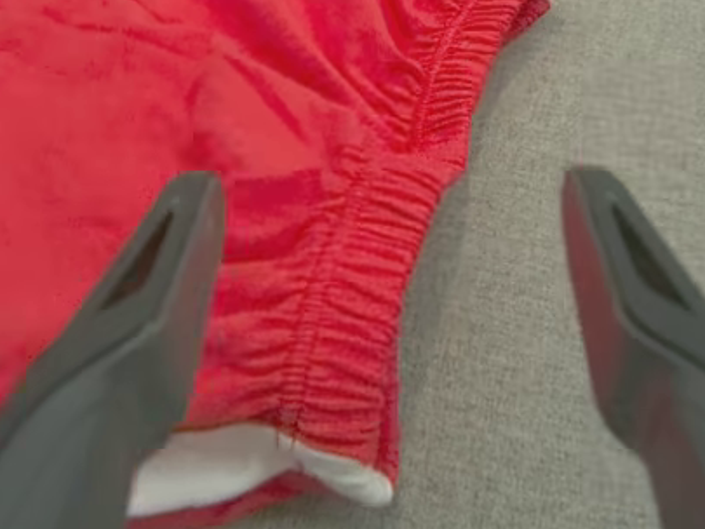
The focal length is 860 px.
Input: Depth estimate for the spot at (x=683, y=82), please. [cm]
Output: 24.4
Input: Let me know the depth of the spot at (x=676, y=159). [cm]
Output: 22.5
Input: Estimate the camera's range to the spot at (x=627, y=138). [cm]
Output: 22.8
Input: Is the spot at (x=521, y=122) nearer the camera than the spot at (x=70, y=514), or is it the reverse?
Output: spot at (x=70, y=514)
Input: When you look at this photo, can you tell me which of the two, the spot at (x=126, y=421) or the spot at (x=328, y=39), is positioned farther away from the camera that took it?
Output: spot at (x=328, y=39)
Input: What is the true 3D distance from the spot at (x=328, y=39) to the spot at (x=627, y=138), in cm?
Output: 8.5
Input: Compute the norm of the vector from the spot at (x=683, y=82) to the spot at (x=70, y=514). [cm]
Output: 22.1
